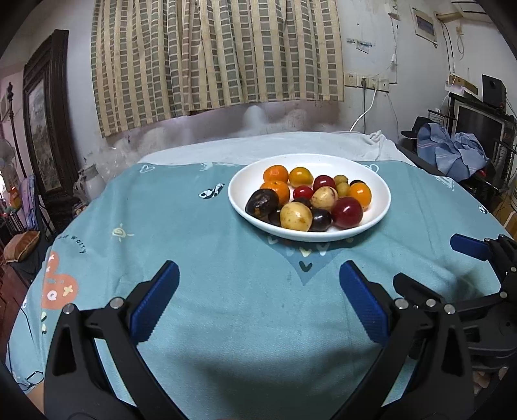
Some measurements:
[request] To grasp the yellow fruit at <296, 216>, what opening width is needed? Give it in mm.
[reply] 37
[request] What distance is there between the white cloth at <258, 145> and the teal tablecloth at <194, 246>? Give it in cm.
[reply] 40.9
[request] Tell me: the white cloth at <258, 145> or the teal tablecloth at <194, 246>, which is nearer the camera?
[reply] teal tablecloth
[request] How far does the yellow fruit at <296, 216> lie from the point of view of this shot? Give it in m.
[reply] 0.213
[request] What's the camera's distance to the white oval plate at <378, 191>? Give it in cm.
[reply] 27.9
